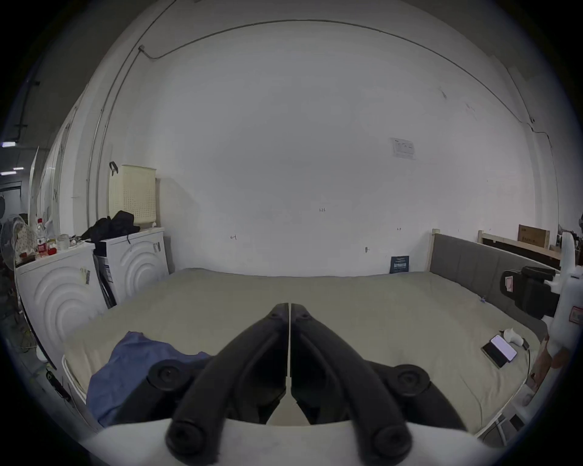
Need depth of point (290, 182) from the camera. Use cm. 114.7 cm
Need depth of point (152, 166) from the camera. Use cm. 117.6 cm
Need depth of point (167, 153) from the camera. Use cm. 115.1 cm
